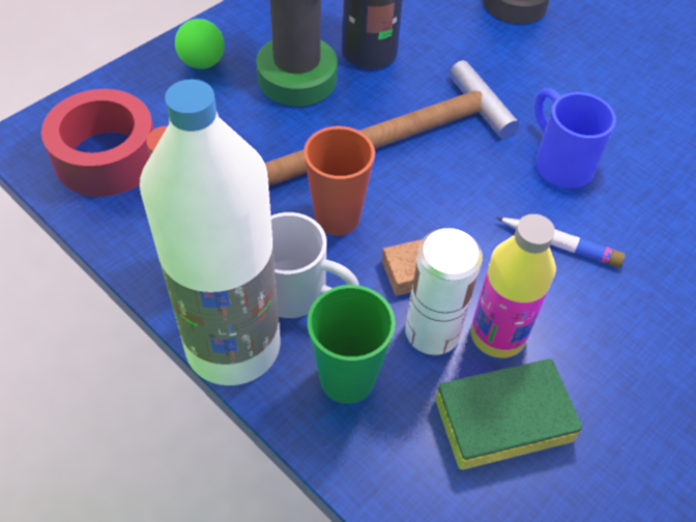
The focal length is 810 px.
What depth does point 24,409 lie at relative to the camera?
4.973ft

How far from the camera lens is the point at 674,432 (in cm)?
72.1

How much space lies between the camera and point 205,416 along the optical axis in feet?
4.975

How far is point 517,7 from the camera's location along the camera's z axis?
1.020 meters

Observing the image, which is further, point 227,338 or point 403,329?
point 403,329

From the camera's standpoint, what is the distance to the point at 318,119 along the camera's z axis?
93.3 centimetres

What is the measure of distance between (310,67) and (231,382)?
386mm

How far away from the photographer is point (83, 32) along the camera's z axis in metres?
2.124

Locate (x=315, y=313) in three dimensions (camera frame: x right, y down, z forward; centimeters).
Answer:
(-2.7, 4.3, 67.3)

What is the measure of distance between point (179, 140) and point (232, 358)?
0.239 m

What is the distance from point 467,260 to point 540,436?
0.166 metres

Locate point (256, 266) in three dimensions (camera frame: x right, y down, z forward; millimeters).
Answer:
(-69, 4, 611)

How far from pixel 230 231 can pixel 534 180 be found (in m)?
0.445

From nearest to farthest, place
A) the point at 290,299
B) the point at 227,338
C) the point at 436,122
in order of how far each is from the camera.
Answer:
the point at 227,338 < the point at 290,299 < the point at 436,122

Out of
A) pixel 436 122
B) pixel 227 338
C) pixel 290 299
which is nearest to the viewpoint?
pixel 227 338

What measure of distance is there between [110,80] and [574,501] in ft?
2.254

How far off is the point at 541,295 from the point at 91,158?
1.523 ft

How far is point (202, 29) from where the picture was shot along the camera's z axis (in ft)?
3.061

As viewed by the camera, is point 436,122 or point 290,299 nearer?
point 290,299

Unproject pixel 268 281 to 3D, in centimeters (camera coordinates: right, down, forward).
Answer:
(-6.3, 1.6, 64.7)

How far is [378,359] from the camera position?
2.173 feet

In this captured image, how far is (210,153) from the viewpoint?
0.526m
